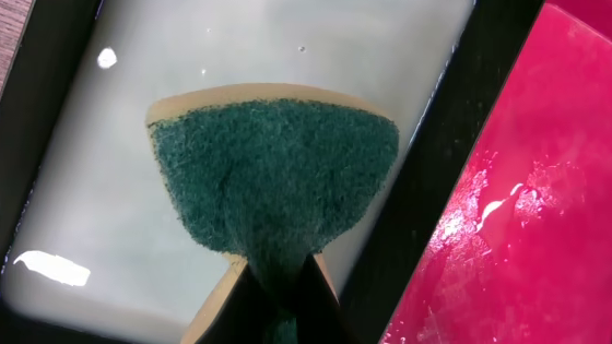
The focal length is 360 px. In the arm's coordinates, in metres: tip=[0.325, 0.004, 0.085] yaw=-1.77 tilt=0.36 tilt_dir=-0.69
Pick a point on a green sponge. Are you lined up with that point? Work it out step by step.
Green sponge: at (277, 156)
Spot straight below the gripper: (250, 186)
Offset right in the image ≈ -0.001 m
Offset up in the image ≈ 0.032 m
Image right, in the arm's axes = (cos(yaw), sin(yaw)) = (cos(-1.77), sin(-1.77)) = (-0.198, -0.980)
Image up, in the arm's axes = (-sin(yaw), cos(yaw)) = (0.980, -0.198)
Move = offset right * image right + offset up * image up = -0.001 * (-0.198, -0.980) + 0.032 * (0.980, -0.198) = (0.032, -0.005) m
Target = tip + move = (0.325, 0.004) + (0.032, -0.005) = (0.357, -0.001) m
Length of the move = sqrt(0.032^2 + (-0.005)^2) = 0.032 m
Lined up (within 0.02 m)? 0.032 >= 0.02, so no
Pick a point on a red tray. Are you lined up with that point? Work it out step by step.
Red tray: at (521, 280)
Spot straight below the gripper: (250, 186)
Offset right in the image ≈ 0.177 m
Offset up in the image ≈ -0.069 m
Image right, in the arm's axes = (cos(yaw), sin(yaw)) = (cos(-1.77), sin(-1.77)) = (-0.198, -0.980)
Image up, in the arm's axes = (-sin(yaw), cos(yaw)) = (0.980, -0.198)
Move = offset right * image right + offset up * image up = 0.177 * (-0.198, -0.980) + (-0.069) * (0.980, -0.198) = (-0.103, -0.160) m
Target = tip + move = (0.325, 0.004) + (-0.103, -0.160) = (0.222, -0.156) m
Length of the move = sqrt((-0.103)^2 + (-0.160)^2) = 0.190 m
Lined up (within 0.02 m)? 0.190 >= 0.02, so no
